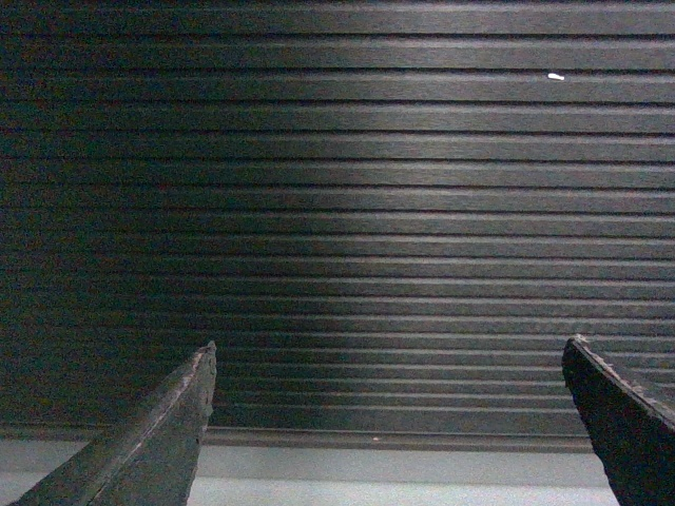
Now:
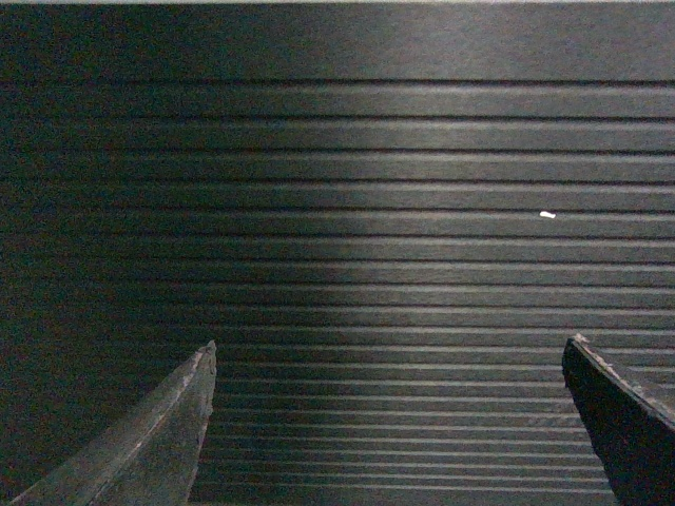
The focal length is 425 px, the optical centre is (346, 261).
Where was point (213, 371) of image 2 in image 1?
on the gripper
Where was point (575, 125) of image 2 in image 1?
[551, 112]
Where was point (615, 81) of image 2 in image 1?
[584, 72]
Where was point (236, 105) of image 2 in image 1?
[251, 96]
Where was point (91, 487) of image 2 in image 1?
on the gripper
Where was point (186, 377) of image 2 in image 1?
on the gripper
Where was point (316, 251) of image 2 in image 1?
[322, 228]
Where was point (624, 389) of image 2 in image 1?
on the gripper
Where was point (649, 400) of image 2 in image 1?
on the gripper
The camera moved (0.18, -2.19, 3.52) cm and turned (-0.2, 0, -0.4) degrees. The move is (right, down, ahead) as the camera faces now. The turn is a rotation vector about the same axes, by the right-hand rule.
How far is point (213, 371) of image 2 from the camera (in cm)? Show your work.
In image 1: it moves with the camera, so can't triangulate
Estimated depth ≈ 9.9 cm
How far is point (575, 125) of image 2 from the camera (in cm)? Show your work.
In image 1: (551, 112)
Lens distortion: small
Without the rotation = (551, 112) rotated by (0.2, 0, 0.4) degrees = (552, 112)
Shift in x = 552 - 575 = -23 px
Pixels from centre = 552 - 346 = 206 px
Depth = (focal length · move right - pixels from centre · move ahead) / shift = (425 · 0.18 - 206 · 3.52) / (-23) = (76.5 - 725.12) / (-23) = -648.62 / (-23) = 28.2 cm
